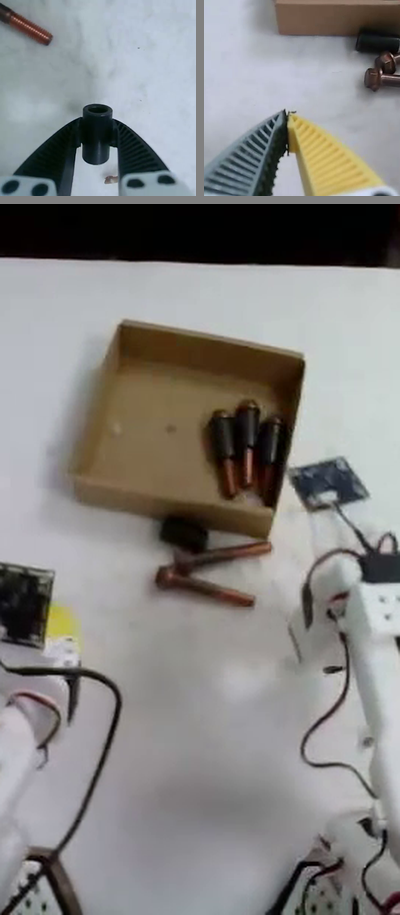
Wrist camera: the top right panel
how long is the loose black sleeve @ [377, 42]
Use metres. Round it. about 0.05 metres
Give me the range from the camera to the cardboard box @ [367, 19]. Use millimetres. about 287 millimetres
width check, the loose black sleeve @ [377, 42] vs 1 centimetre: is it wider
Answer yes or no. yes
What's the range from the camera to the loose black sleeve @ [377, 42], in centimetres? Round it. about 29 centimetres
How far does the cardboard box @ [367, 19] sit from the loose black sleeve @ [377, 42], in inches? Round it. about 1 inch
